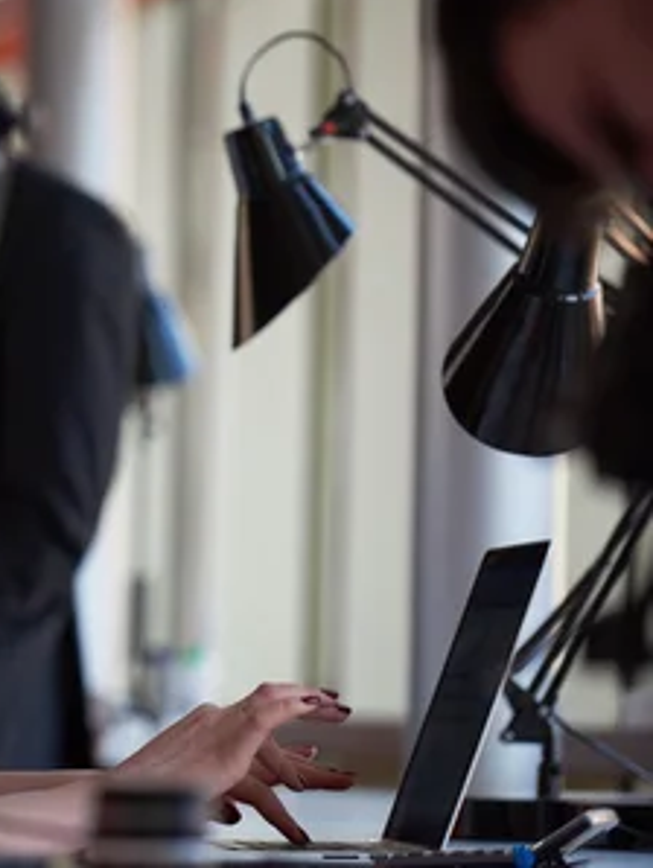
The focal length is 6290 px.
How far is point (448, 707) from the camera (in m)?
4.72
